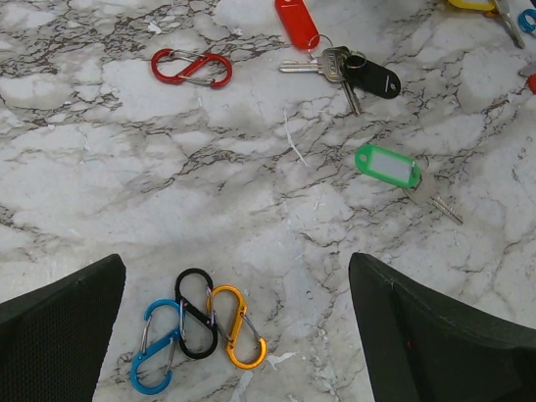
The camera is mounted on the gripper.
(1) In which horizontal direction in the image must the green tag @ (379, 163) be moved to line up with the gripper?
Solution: left
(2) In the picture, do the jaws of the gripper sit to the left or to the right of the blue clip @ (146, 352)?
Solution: right
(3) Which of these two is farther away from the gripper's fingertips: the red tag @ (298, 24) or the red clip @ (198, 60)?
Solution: the red tag
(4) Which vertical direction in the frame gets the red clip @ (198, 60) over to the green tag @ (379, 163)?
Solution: down
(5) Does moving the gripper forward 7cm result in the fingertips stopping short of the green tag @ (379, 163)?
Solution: yep
